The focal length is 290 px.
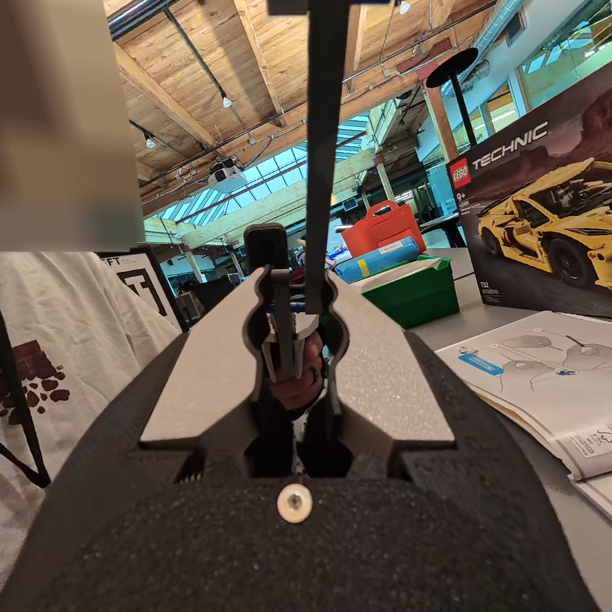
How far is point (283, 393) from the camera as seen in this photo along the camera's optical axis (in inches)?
10.28

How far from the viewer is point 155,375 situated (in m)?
0.078

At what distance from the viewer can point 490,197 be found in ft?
1.442

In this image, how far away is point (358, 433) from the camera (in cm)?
6.8

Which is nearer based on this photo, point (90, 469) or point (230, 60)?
point (90, 469)

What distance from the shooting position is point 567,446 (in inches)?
7.73

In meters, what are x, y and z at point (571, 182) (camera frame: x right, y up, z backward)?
(0.300, 0.139, -0.333)

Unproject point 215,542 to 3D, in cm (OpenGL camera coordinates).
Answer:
(-1.4, -3.7, -4.5)

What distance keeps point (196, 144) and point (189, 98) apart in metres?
1.029

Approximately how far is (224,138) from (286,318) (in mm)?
5693

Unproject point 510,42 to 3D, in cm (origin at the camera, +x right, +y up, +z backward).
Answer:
(312.6, 403.5, -447.1)

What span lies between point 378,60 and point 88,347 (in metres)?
6.032

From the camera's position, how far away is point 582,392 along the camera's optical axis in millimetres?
238

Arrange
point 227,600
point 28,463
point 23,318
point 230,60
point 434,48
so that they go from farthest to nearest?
1. point 434,48
2. point 230,60
3. point 23,318
4. point 28,463
5. point 227,600

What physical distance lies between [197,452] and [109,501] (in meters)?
0.017

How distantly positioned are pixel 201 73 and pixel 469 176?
422.3cm

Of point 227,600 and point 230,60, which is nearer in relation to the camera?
point 227,600

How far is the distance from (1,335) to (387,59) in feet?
18.197

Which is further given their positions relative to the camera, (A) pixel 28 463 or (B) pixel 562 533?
(A) pixel 28 463

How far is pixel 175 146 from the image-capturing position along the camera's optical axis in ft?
14.907

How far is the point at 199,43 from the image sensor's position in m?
3.059

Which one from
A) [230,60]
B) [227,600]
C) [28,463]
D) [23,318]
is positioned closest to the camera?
[227,600]

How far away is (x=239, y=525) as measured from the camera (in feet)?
0.153
